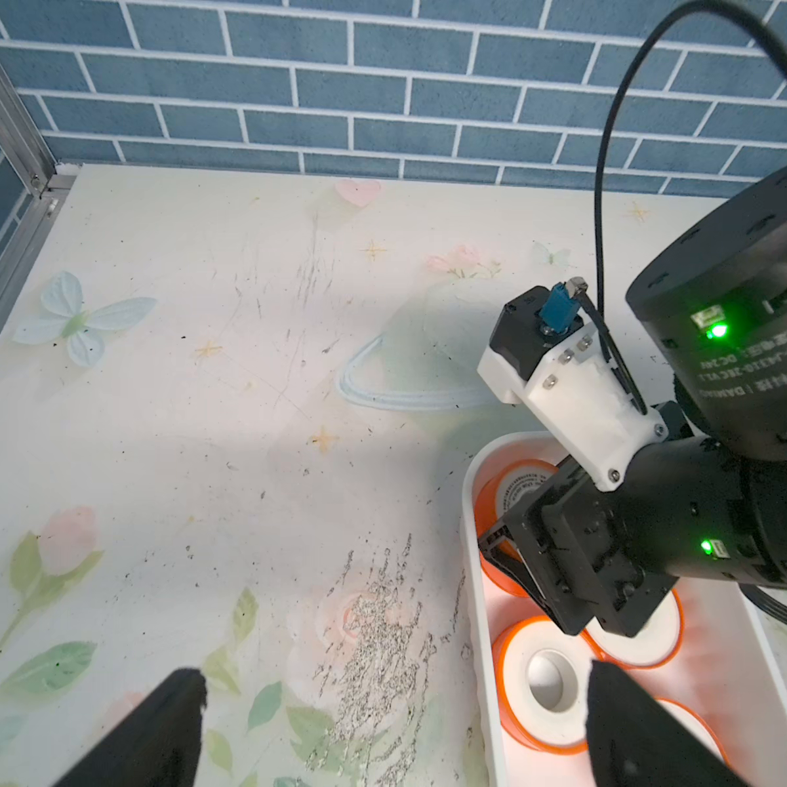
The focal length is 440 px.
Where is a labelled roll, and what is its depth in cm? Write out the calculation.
Pixel: (645, 651)
Edges: (594, 653), (683, 621)
Size in the image = √((683 − 594)² + (653 − 621)²) = 95 px
Actual size ≈ 6.4 cm
Depth = focal length × actual size ÷ size in the image = 440 × 6.4 ÷ 95 = 29.6 cm
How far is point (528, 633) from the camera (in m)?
0.281
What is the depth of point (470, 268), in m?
0.478
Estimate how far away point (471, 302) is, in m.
0.454
